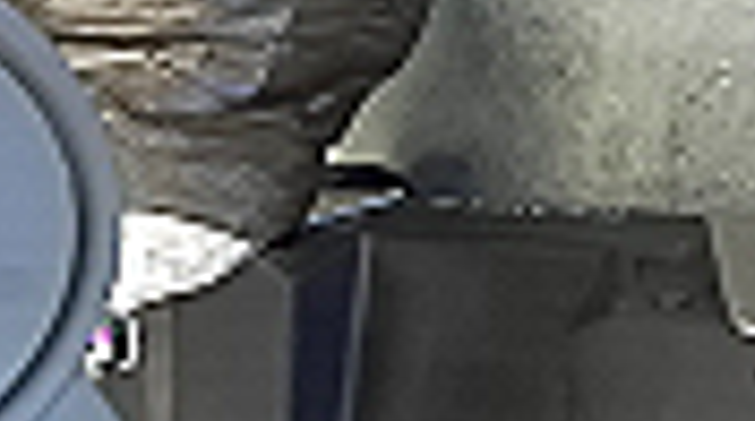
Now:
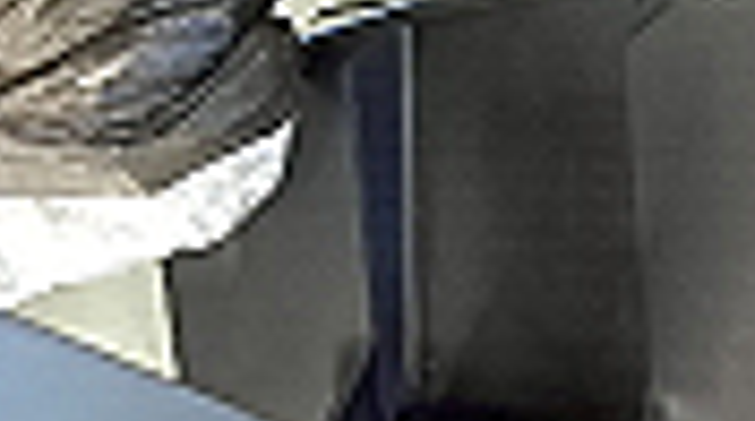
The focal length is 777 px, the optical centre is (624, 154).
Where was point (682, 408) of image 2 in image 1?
out of view
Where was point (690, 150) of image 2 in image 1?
out of view
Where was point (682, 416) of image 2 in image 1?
out of view
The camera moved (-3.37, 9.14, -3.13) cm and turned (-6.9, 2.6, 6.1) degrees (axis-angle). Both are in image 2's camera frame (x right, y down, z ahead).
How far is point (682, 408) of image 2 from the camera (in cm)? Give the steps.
In image 1: out of view, so can't triangulate
Depth by eye ≈ 36.0 cm
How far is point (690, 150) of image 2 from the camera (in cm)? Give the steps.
In image 1: out of view, so can't triangulate
Depth by eye ≈ 34.4 cm
